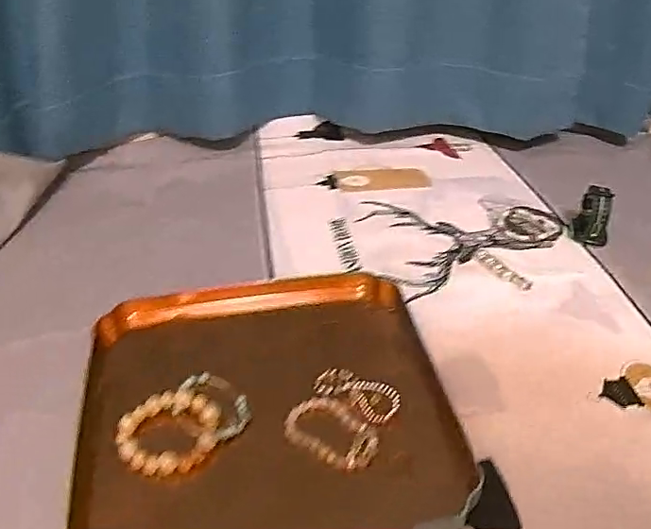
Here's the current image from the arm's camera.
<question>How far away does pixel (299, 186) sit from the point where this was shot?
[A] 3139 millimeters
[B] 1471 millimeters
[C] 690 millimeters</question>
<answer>[C]</answer>
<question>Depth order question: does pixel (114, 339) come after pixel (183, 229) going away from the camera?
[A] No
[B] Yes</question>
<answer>[A]</answer>
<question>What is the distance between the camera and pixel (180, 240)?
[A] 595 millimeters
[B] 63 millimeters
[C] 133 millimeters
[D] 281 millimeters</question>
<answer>[A]</answer>
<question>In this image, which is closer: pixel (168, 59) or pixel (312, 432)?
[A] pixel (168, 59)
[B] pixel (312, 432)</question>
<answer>[B]</answer>
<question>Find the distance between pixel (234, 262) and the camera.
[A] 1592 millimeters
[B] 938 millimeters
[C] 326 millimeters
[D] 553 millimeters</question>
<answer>[D]</answer>
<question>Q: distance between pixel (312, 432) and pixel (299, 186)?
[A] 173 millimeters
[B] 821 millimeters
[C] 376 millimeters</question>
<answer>[C]</answer>
